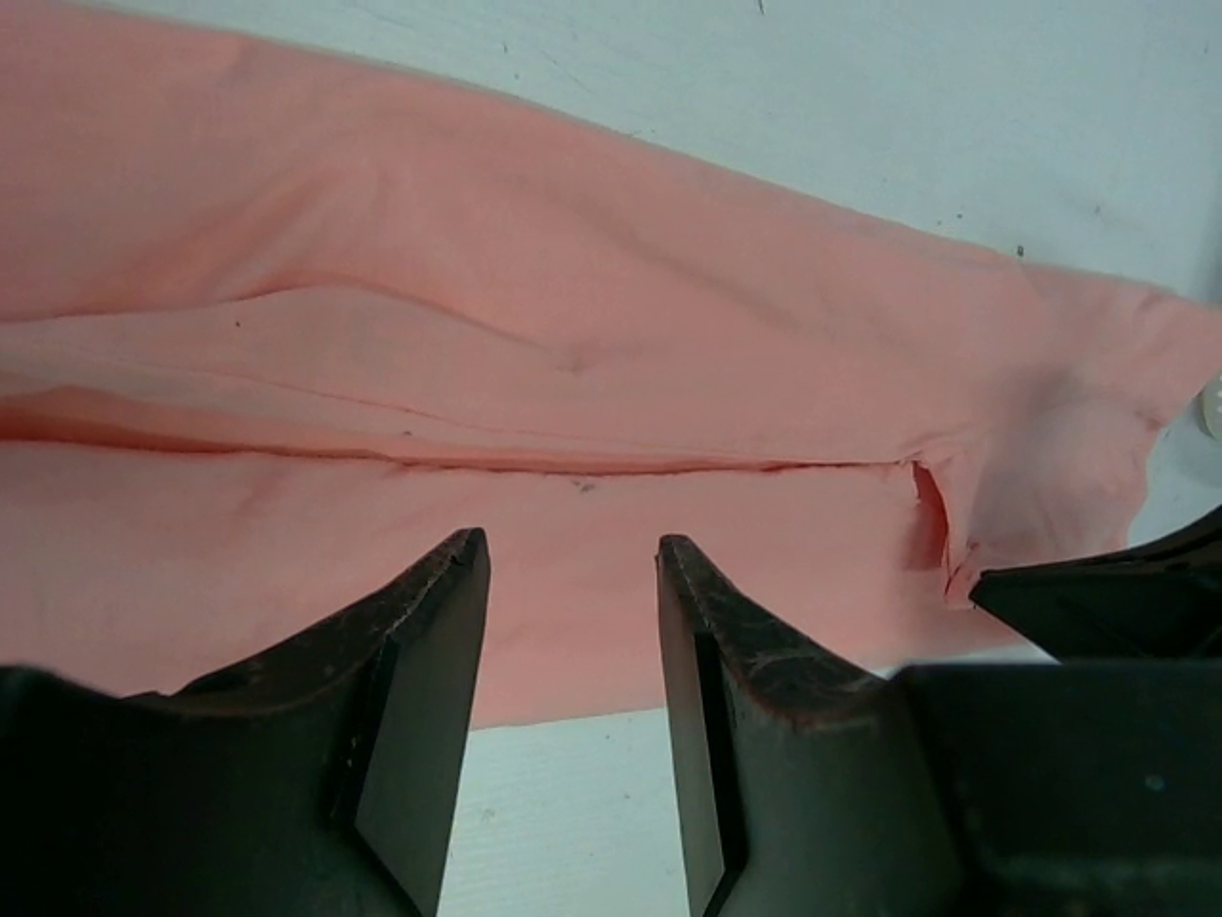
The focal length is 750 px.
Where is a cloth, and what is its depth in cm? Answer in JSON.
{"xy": [337, 314], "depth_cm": 22.5}
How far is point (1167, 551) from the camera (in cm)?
32.1
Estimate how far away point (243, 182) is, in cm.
20.6
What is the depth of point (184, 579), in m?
0.21
